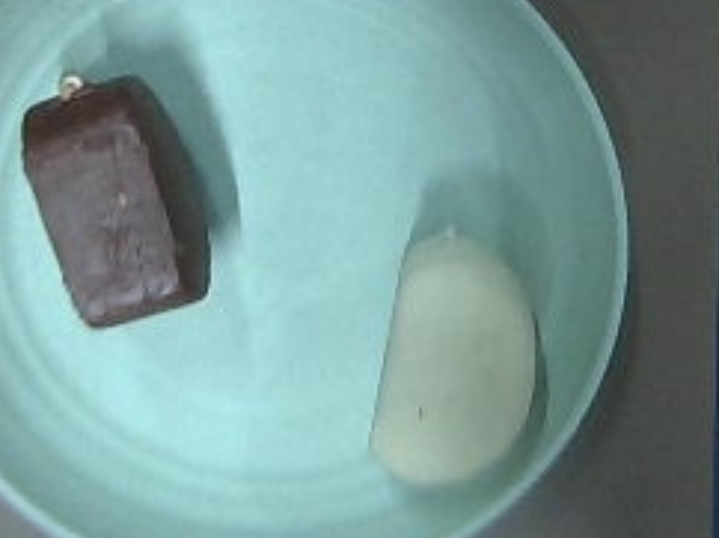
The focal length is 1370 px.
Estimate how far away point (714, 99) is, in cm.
39.2
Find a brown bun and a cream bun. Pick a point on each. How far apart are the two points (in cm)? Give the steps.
Brown bun: at (114, 203), depth ≈ 34.8 cm
Cream bun: at (453, 361), depth ≈ 36.3 cm
Difference in the image plane ≈ 9.6 cm
Depth difference = 36.3 - 34.8 = 1.5 cm
Distance = √(difference in the image plane² + depth difference²) = √(9.6² + 1.5²) = 9.7 cm
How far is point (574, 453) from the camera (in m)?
0.414
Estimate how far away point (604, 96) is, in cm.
39.1
